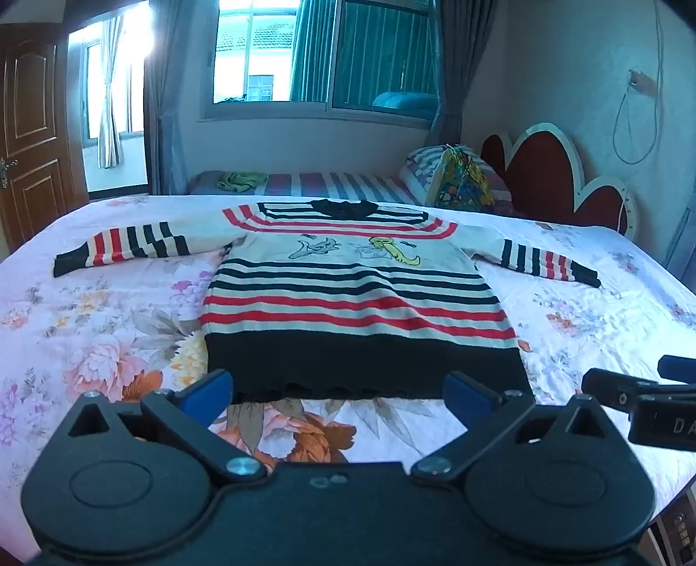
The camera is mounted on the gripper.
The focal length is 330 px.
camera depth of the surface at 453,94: 1.8 m
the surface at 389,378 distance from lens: 0.3 m
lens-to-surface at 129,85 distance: 2.5 m
